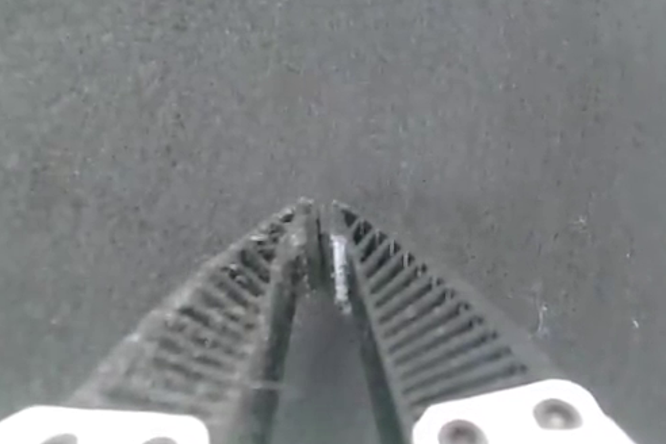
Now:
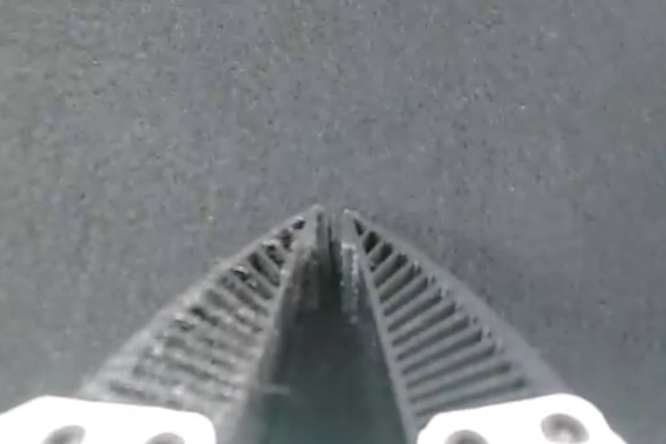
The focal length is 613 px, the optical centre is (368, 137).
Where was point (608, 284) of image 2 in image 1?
[293, 129]
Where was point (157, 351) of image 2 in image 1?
moved
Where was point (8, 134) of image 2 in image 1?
out of view
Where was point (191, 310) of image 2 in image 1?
moved
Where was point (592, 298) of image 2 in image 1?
[276, 137]
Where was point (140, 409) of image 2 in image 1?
on the gripper
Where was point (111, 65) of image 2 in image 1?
out of view
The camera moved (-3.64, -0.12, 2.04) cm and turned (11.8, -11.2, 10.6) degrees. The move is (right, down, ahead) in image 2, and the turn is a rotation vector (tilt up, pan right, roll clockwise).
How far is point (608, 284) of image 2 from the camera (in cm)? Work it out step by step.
Match in image 1: (293, 129)
Lens distortion: small
Corrected for the turn = (293, 129) rotated by (-11.8, 11.2, -10.6) degrees = (424, 259)
Shift in x = 424 - 608 = -184 px
Pixels from centre = 424 - 368 = 56 px
Depth = (focal length × move right - pixels from centre × move ahead) / shift = (613 × (-3.64) - 56 × 2.04) / (-184) = (-2231.32 - 114.24) / (-184) = -2345.56 / (-184) = 12.7 cm
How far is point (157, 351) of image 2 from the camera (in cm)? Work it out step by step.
Match in image 1: it moved, so can't triangulate
Estimated depth ≈ 8.9 cm
